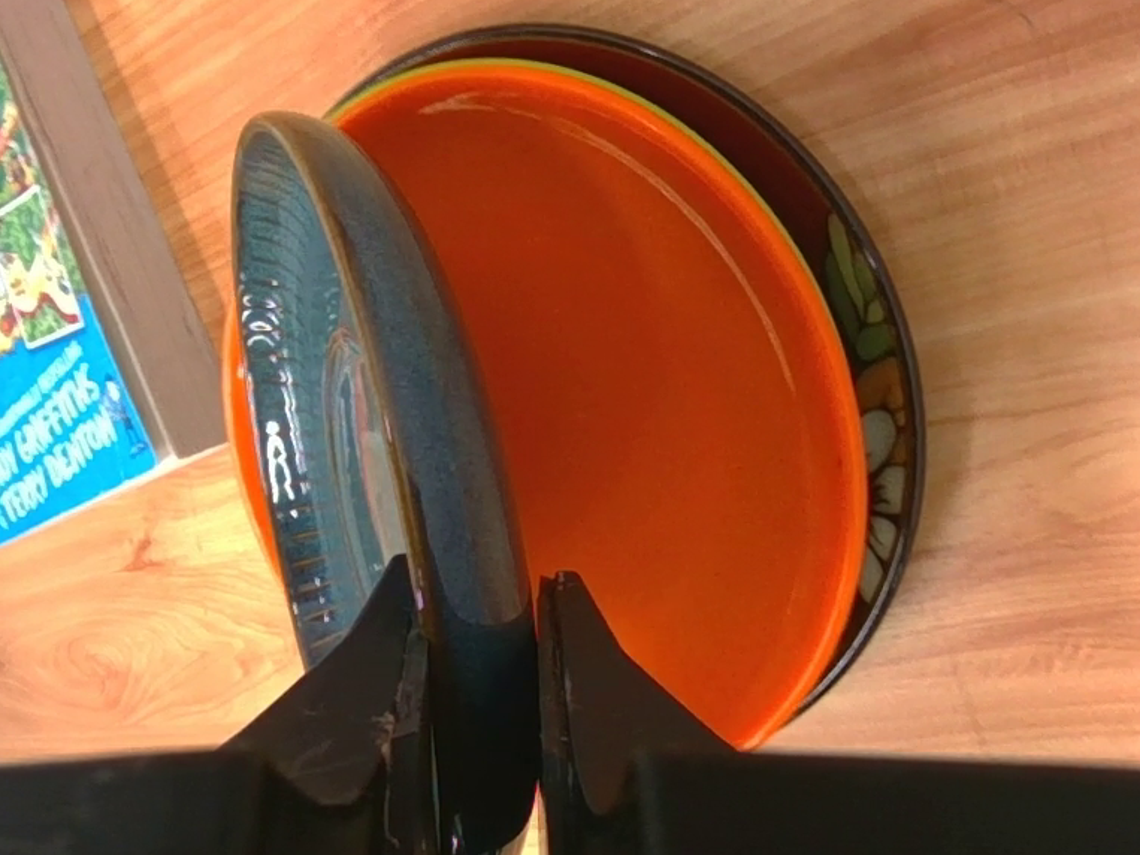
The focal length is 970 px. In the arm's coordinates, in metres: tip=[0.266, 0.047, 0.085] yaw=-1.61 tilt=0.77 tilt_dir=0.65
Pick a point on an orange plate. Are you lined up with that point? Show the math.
Orange plate: pixel (655, 366)
Spot straight below the gripper: (600, 513)
Gap right in the picture ≈ 0.009 m
Gap up in the picture ≈ 0.027 m
Picture right, in the arm's axes = (cos(yaw), sin(yaw)) = (cos(-1.61), sin(-1.61)) = (-0.039, -0.999)
Picture up, in the arm's axes = (-sin(yaw), cos(yaw)) = (0.999, -0.039)
Move = gap right × picture right + gap up × picture up = 0.009 × (-0.039, -0.999) + 0.027 × (0.999, -0.039) = (0.027, -0.010) m
Target = tip + move = (0.266, 0.047) + (0.027, -0.010) = (0.293, 0.037) m
Distance to move = √(0.027² + (-0.010)²) = 0.029 m
Lined up (within 0.02 m)? 0.029 ≥ 0.02, so no
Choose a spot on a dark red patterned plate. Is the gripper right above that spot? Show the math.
Dark red patterned plate: pixel (879, 389)
Spot straight below the gripper: (600, 513)
Gap right in the picture ≈ 0.044 m
Gap up in the picture ≈ 0.025 m
Picture right, in the arm's axes = (cos(yaw), sin(yaw)) = (cos(-1.61), sin(-1.61)) = (-0.039, -0.999)
Picture up, in the arm's axes = (-sin(yaw), cos(yaw)) = (0.999, -0.039)
Move = gap right × picture right + gap up × picture up = 0.044 × (-0.039, -0.999) + 0.025 × (0.999, -0.039) = (0.023, -0.045) m
Target = tip + move = (0.266, 0.047) + (0.023, -0.045) = (0.289, 0.002) m
Distance to move = √(0.023² + (-0.045)²) = 0.051 m
Lined up (within 0.02 m)? 0.051 ≥ 0.02, so no
